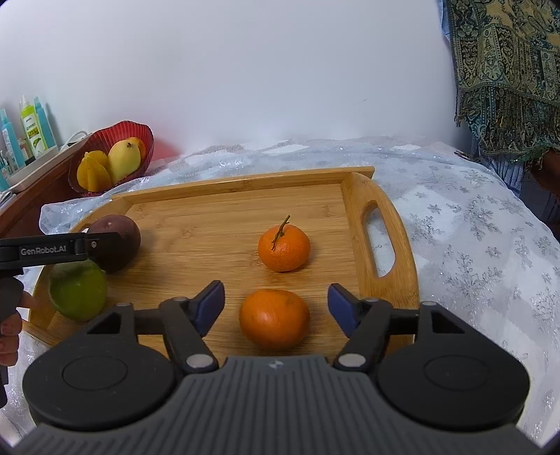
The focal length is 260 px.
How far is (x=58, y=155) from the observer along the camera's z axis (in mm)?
429

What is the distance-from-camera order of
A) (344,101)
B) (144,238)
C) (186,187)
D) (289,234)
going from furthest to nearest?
1. (344,101)
2. (186,187)
3. (144,238)
4. (289,234)

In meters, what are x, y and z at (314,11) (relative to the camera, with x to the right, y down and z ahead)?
(0.076, -0.440, 0.402)

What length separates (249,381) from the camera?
5.0 centimetres

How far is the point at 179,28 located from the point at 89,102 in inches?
13.28

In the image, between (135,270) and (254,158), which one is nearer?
(135,270)

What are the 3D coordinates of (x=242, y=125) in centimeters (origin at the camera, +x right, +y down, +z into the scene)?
(-8.4, -22.7, 57.3)

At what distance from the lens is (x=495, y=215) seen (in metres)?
0.23

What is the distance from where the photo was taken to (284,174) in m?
0.31

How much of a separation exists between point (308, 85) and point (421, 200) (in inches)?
14.74

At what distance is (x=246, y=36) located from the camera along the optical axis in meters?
0.45

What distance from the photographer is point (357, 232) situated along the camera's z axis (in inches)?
8.67

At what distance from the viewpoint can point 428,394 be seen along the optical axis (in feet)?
0.13

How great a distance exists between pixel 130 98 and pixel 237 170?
16.06 inches

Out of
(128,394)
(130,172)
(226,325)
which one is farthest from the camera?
(130,172)

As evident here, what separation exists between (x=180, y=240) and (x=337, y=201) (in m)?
0.17

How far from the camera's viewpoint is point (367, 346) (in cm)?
6.3

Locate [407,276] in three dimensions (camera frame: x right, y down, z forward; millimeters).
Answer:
(80, 33, 145)

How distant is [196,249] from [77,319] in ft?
0.44

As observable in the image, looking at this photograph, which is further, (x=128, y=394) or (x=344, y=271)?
(x=344, y=271)

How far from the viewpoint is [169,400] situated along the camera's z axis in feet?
0.14

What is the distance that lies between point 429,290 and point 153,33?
0.69 m

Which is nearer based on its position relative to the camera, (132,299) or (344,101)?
(132,299)
